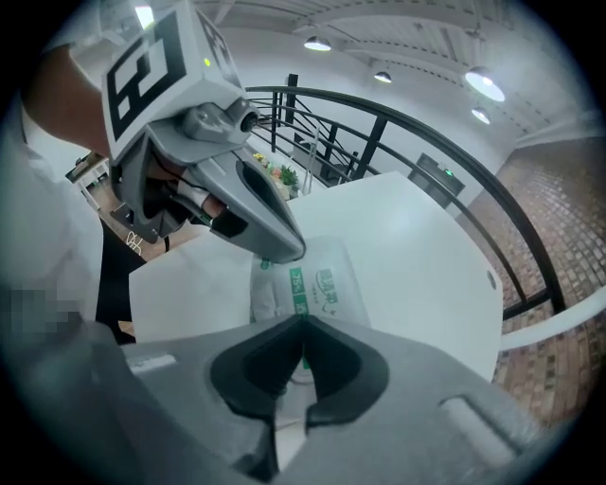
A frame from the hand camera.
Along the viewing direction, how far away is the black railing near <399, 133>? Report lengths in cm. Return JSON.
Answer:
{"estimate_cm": 334.7}
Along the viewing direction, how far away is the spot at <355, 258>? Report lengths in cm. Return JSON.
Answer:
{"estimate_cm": 21.6}
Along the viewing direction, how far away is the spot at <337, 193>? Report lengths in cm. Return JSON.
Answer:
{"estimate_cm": 30.5}
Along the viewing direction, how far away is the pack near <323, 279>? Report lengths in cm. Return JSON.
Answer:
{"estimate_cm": 11.5}
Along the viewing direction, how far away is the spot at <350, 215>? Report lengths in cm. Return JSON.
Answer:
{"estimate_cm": 27.0}
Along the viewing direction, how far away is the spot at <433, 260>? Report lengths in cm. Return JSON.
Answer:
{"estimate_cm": 24.0}
